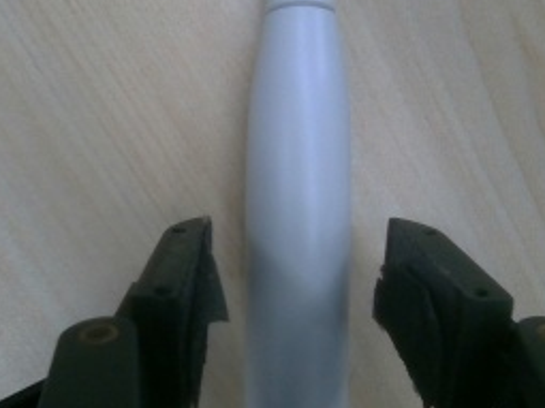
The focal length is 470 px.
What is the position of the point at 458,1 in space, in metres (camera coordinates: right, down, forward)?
(0.049, -0.054, 0.127)

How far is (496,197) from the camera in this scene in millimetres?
133

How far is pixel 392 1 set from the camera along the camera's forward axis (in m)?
0.125

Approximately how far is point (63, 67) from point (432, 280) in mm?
100

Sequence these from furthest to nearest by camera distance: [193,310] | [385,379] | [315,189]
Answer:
[385,379]
[315,189]
[193,310]

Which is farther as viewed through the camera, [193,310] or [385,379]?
[385,379]

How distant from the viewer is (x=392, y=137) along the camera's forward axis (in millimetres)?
128

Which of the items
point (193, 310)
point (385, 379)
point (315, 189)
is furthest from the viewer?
point (385, 379)

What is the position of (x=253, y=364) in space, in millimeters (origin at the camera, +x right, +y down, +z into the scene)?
(-5, 40, 113)

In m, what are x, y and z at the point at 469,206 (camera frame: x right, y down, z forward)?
(0.055, 0.001, 0.132)

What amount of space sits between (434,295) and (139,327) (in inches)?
1.90

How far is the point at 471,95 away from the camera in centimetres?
13.0

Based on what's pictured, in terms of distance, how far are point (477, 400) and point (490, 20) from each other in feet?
0.335

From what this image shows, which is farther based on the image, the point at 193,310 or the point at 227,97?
the point at 227,97

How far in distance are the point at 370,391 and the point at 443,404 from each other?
0.206 ft

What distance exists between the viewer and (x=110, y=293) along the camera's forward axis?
0.399 feet

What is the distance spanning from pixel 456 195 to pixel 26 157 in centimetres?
11.5

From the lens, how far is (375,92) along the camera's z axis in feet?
0.415

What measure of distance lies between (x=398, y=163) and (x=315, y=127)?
32 mm

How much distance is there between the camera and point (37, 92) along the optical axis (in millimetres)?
116

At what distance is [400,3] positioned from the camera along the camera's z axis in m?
0.125

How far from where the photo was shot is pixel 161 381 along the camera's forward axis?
2.69 inches

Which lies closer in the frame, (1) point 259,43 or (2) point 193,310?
(2) point 193,310
